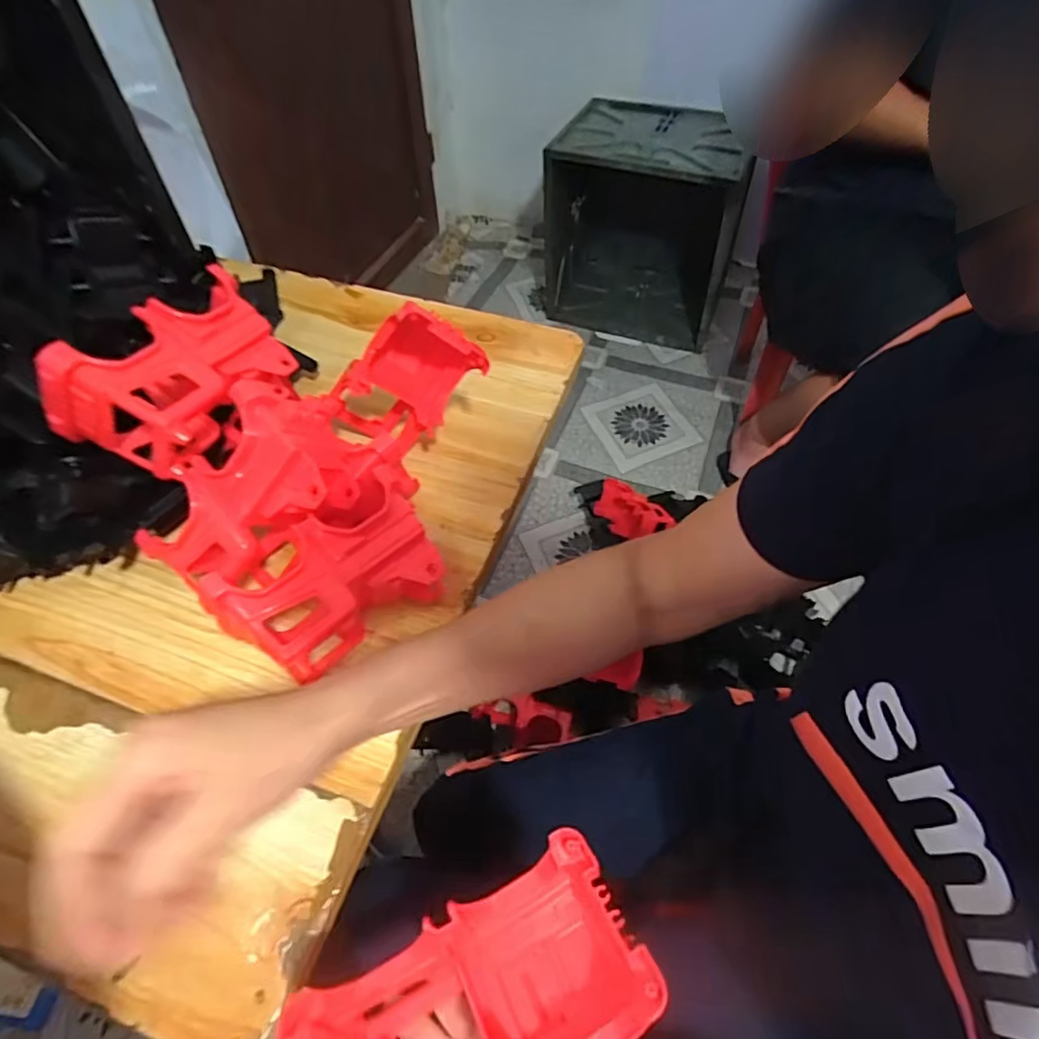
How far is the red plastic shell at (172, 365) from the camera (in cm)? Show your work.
Edge pixels: (51, 428), (238, 284)
True span ≈ 16.7 cm
Span in pixels = √((238 − 51)² + (428 − 284)²) = 236 px
Focal length ≈ 580 px
Depth = focal length × true span / span in pixels = 580 × 16.7 / 236 = 41.0 cm
